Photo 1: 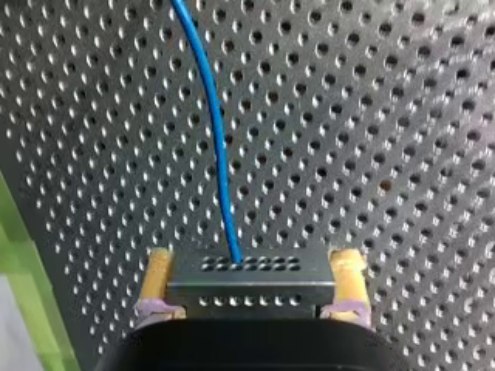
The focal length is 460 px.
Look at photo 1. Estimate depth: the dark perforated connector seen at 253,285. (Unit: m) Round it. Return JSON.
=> {"result_m": 0.11}
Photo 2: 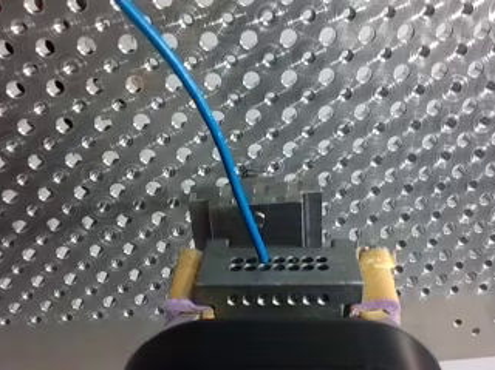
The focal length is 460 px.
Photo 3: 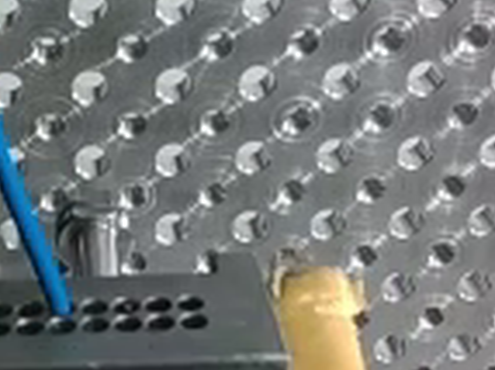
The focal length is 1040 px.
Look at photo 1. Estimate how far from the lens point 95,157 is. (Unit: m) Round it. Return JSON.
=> {"result_m": 0.37}
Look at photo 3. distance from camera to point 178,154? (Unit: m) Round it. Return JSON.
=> {"result_m": 0.26}
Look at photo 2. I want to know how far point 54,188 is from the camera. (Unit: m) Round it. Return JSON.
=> {"result_m": 0.27}
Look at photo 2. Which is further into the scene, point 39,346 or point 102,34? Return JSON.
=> {"result": "point 39,346"}
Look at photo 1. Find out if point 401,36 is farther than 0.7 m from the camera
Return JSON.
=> {"result": false}
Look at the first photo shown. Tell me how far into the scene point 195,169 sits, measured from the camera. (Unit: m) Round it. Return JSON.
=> {"result_m": 0.35}
